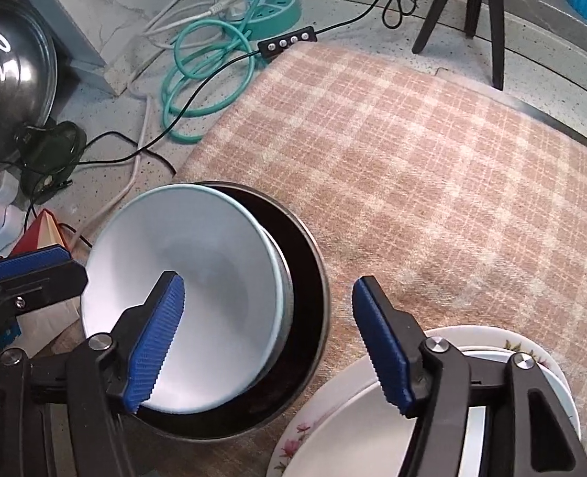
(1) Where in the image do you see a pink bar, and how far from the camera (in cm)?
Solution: not in the image
(2) the depth at the pale blue bowl located at x=222, y=302? Give it in cm. Leave out the unit.
Solution: 15.3
(3) What's the camera's distance to the plaid cloth located at x=446, y=180? Give it in cm. Leave out the unit.
Solution: 22.5
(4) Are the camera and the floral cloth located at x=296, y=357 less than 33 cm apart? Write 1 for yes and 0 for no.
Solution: no floral cloth in this image
(5) Point x=120, y=27: less than 77 cm from camera? Write 1 for yes and 0 for no.
Solution: 1
